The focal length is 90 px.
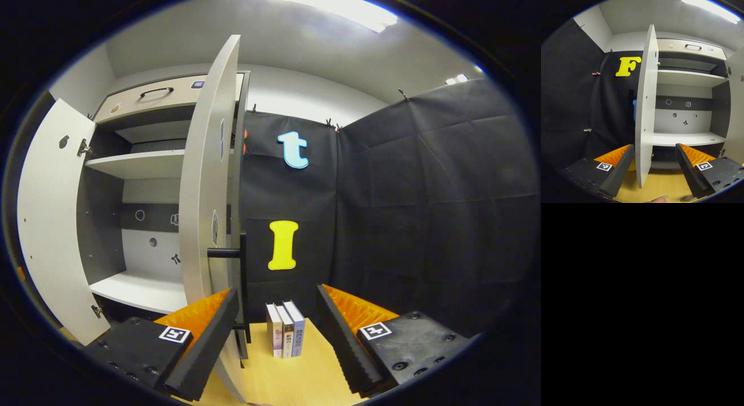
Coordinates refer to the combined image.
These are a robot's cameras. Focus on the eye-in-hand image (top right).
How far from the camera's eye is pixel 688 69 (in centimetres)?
69.6

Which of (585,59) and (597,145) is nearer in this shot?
(585,59)

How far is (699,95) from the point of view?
2.132 feet

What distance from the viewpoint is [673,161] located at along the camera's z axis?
1.486ft

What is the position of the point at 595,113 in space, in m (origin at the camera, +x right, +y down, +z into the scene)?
(-0.519, 0.142, 0.897)

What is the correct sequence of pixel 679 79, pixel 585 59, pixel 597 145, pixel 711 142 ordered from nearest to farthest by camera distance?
pixel 711 142 < pixel 679 79 < pixel 585 59 < pixel 597 145

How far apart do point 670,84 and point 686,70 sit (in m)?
0.224

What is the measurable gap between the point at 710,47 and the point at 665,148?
98.8 cm

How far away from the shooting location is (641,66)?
0.727 ft

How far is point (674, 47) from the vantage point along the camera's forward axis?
48.1cm

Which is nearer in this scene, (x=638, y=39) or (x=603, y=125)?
(x=603, y=125)

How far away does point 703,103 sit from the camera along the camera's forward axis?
633 millimetres

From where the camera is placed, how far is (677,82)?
64.9cm

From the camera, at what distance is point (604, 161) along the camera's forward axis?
84 millimetres

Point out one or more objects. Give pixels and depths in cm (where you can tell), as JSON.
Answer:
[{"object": "wooden table", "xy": [660, 185]}, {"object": "cabinet", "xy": [688, 77], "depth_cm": 51.5}]

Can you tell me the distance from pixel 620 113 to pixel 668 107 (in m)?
0.498

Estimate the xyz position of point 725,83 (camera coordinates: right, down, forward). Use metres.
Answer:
(0.560, -0.147, 0.408)

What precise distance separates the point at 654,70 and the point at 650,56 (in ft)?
0.322
